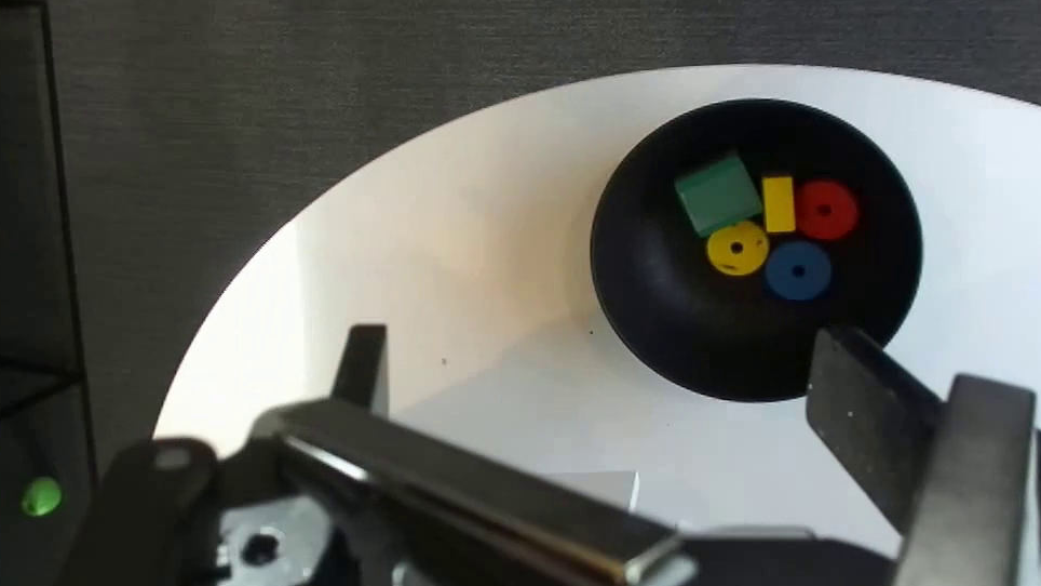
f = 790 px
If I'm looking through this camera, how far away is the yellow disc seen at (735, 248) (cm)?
48.2 centimeters, roughly.
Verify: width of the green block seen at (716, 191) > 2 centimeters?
Yes
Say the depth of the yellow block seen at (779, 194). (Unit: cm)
Its depth is about 45.0 centimeters.
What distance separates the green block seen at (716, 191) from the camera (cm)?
Depth: 45.9 centimeters.
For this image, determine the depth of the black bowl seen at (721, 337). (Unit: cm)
48.3 centimeters or so.
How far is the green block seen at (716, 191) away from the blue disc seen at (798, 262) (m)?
Best guess: 0.067 meters.
